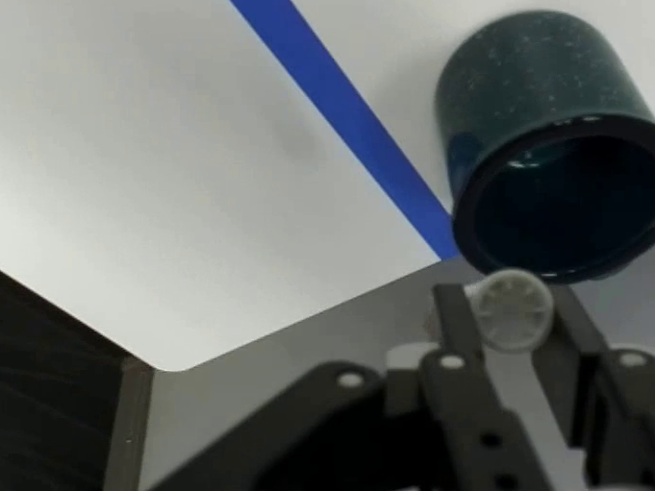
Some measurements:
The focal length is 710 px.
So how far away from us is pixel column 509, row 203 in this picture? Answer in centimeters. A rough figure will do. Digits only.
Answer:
35
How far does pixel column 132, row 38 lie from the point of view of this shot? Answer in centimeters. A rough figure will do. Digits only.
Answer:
34
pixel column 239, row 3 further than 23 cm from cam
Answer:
Yes.
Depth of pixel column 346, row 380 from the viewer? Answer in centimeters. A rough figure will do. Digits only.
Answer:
12
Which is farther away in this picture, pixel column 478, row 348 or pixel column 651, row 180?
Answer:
pixel column 651, row 180
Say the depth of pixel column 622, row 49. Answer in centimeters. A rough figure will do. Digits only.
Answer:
34
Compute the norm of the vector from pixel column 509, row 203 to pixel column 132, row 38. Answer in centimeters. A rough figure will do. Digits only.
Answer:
20
